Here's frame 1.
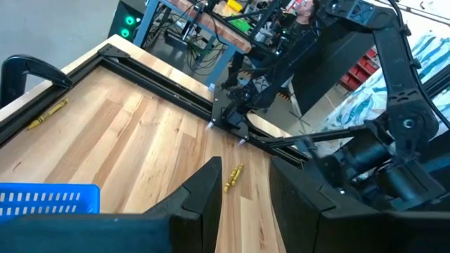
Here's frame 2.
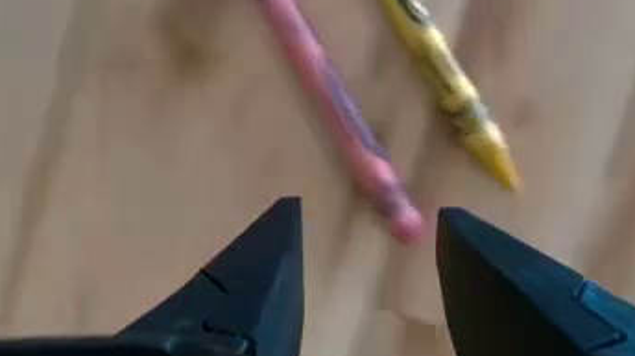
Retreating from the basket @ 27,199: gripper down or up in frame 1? up
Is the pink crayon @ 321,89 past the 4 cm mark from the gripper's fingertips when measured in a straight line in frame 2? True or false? True.
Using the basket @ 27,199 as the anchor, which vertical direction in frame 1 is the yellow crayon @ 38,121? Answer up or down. up
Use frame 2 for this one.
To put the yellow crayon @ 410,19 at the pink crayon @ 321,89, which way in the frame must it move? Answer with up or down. down
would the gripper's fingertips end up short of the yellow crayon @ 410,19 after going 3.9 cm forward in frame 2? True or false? True.
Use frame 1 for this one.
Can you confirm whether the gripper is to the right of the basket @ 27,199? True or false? True.
